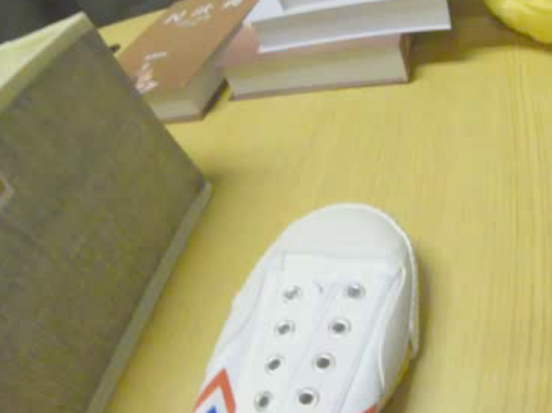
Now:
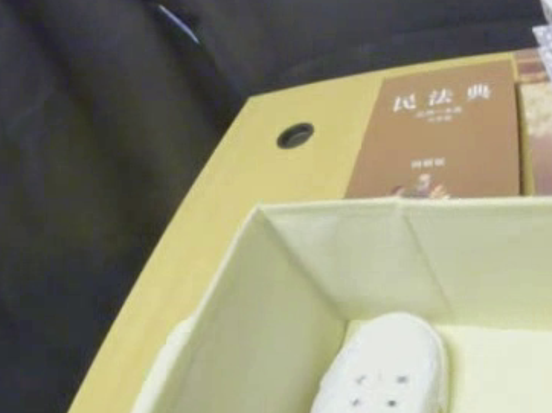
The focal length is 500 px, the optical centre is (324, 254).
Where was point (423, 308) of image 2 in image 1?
hidden
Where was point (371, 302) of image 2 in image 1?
hidden
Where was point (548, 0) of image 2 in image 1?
out of view
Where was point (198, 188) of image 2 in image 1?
hidden
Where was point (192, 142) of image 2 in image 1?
hidden
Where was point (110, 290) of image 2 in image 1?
out of view
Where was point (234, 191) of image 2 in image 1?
hidden
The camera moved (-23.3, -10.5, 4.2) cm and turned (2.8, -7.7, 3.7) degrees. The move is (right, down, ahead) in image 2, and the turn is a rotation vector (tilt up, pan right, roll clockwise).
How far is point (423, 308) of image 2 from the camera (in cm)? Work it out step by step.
Same point in image 1: hidden, so can't triangulate
Depth by eye ≈ 35.2 cm
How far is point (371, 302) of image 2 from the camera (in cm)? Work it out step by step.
Same point in image 1: hidden, so can't triangulate
Depth by eye ≈ 36.6 cm
